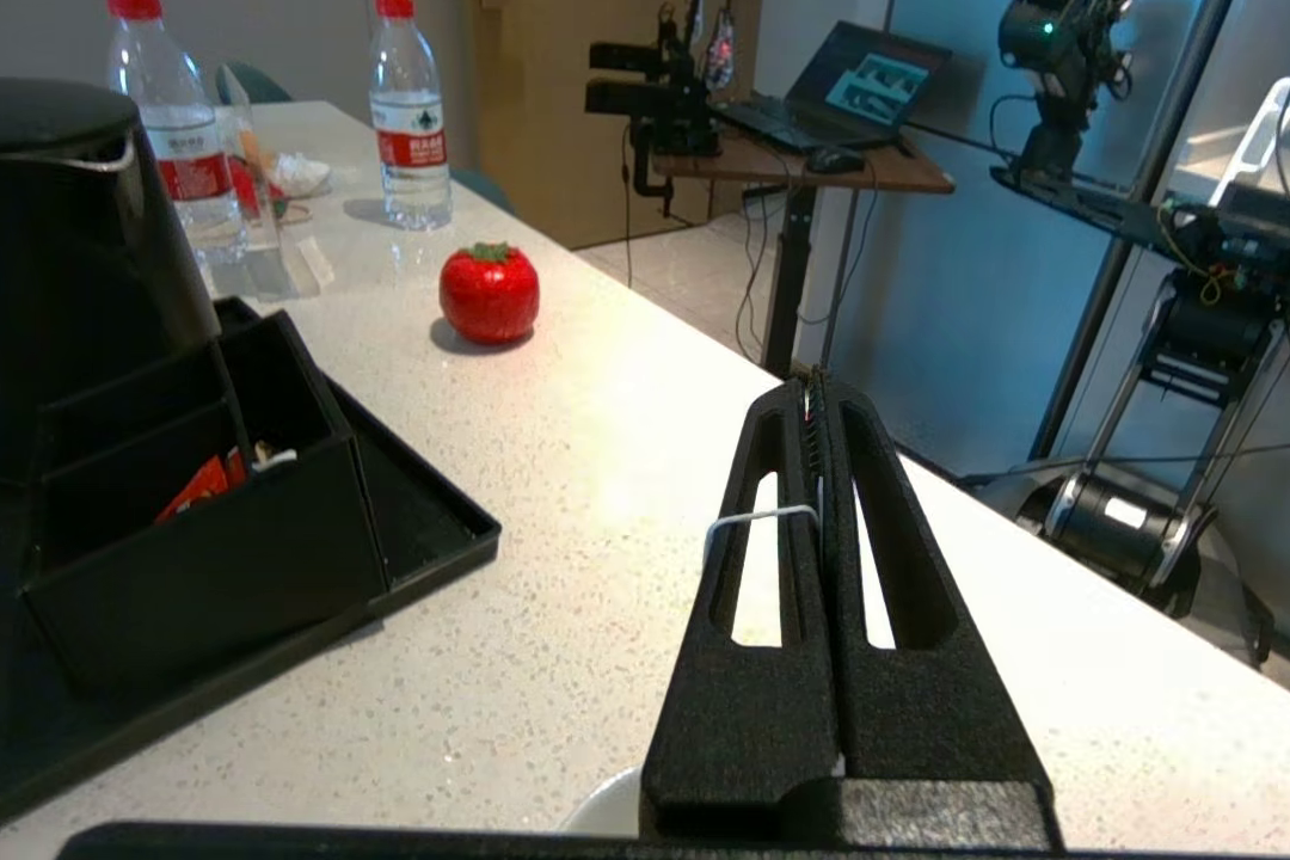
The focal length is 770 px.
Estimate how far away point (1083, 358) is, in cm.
150.3
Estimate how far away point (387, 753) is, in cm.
32.2
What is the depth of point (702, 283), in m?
2.769
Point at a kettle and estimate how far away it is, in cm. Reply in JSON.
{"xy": [92, 294], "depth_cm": 39.7}
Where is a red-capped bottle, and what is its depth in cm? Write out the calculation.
Position in the image: (405, 79)
Opposite edges: (372, 118), (442, 109)
Apparent size = sqrt((442 - 372)^2 + (118 - 109)^2) = 71 px
Real size: about 6.8 cm
Distance from the camera = focal length * real size / apparent size = 770 * 6.8 / 71 = 73.7 cm
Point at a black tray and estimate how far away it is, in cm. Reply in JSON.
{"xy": [55, 736], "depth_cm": 31.0}
